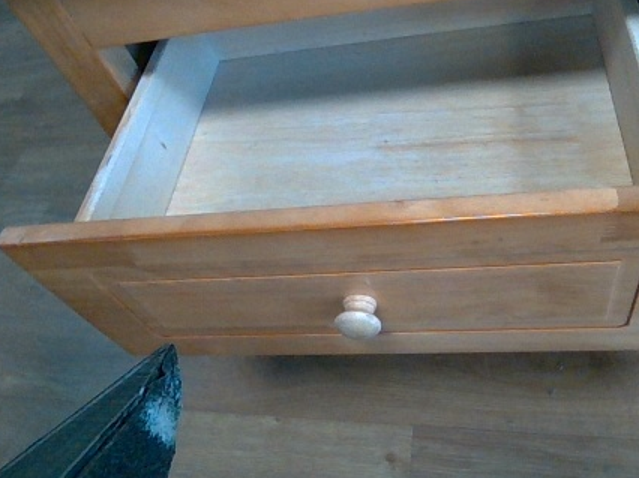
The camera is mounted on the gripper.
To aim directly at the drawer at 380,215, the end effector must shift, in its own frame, down.
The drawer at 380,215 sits 17.6 centimeters from the gripper's fingertips.
